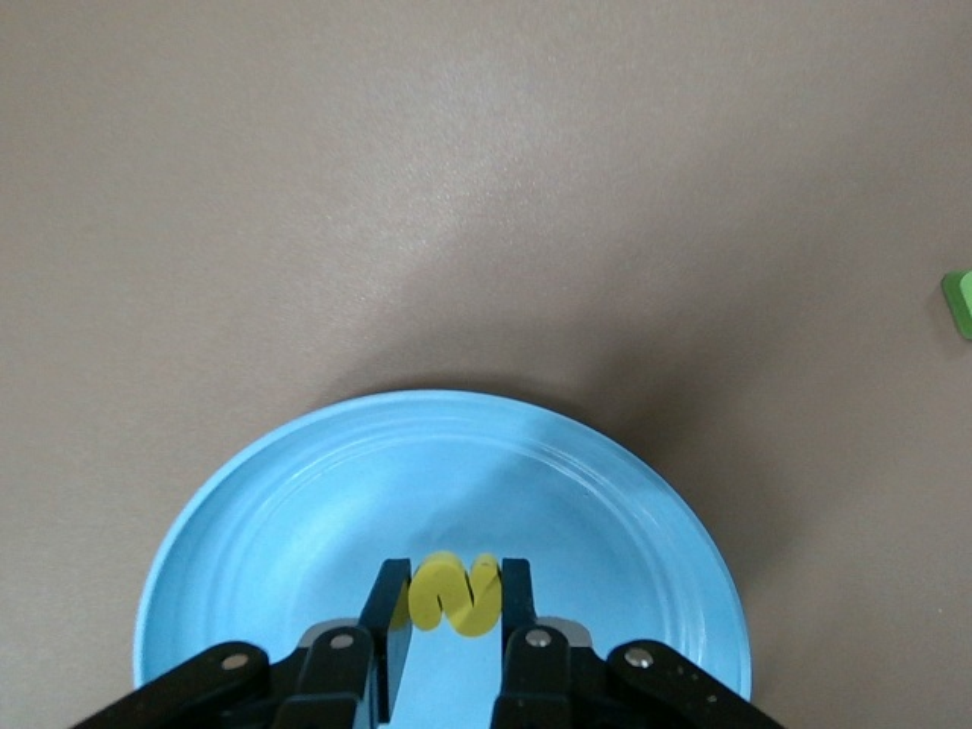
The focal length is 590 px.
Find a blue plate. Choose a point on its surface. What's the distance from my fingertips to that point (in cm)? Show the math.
Where the fingertips would meet: pixel (453, 593), depth ≈ 16.4 cm
Blue plate: pixel (413, 474), depth ≈ 19.5 cm
Ahead = object depth - fingertip depth = 19.5 - 16.4 = 3.1 cm
Right of the fingertips ≈ -1.5 cm
Down from the fingertips ≈ -2.8 cm
Straight-line distance = sqrt(ahead^2 + right^2 + down^2) = sqrt(3.1^2 + (-1.5)^2 + (-2.8)^2) = 4.4 cm
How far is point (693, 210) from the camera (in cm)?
18.6
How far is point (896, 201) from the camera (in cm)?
18.4
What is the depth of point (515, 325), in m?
0.193
